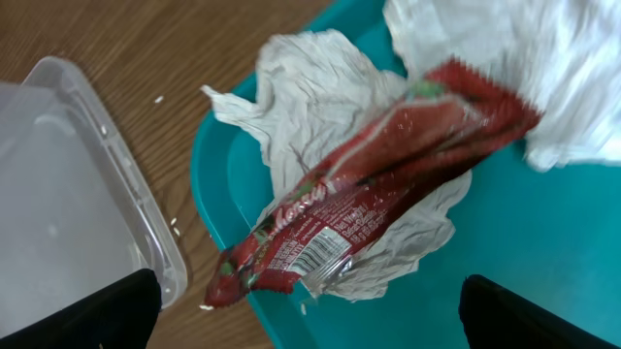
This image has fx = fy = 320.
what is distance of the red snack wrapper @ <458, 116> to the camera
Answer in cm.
Around 10.9 cm.
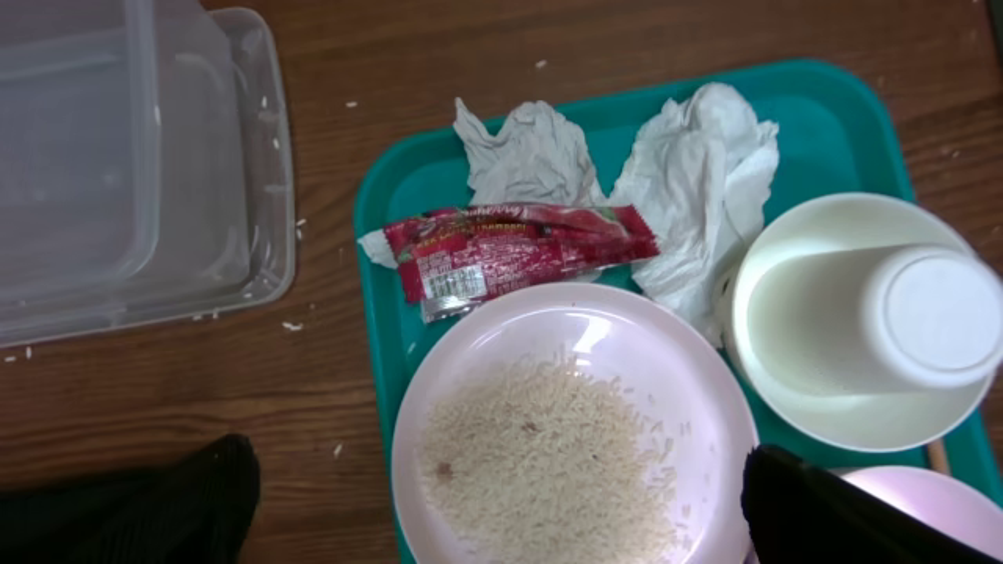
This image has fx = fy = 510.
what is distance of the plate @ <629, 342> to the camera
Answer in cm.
Around 27.8 cm.
